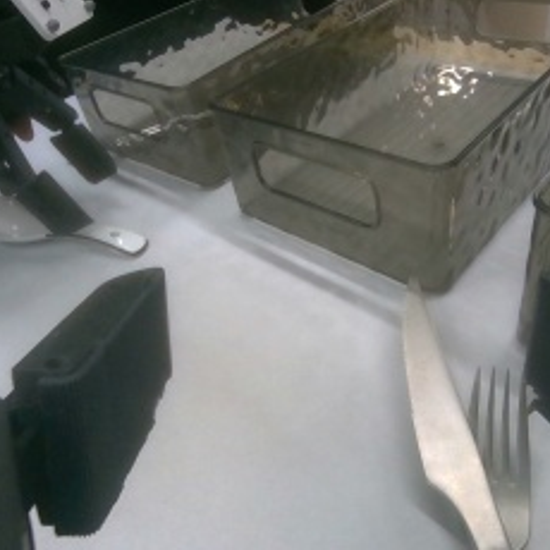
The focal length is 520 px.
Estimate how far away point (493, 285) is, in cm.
26.2
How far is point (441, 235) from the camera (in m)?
0.237
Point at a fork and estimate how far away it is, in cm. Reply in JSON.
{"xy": [503, 455], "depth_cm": 19.6}
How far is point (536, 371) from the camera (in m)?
0.095
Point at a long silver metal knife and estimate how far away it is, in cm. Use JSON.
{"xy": [450, 457], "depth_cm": 18.6}
